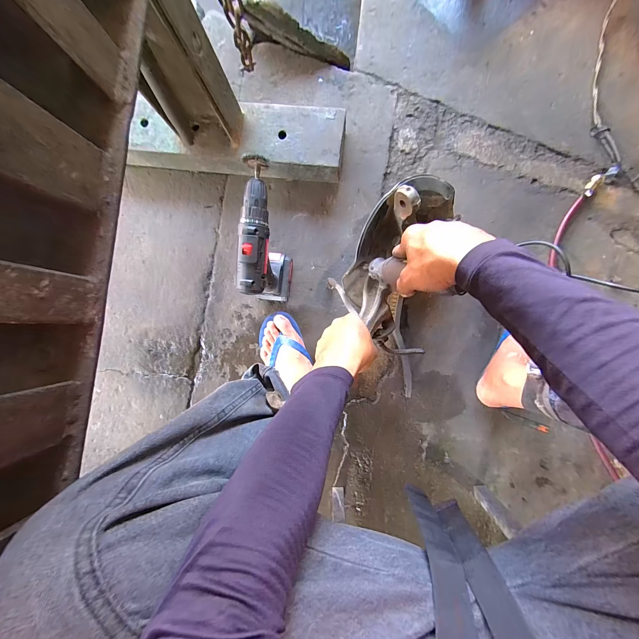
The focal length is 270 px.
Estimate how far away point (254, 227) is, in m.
0.510
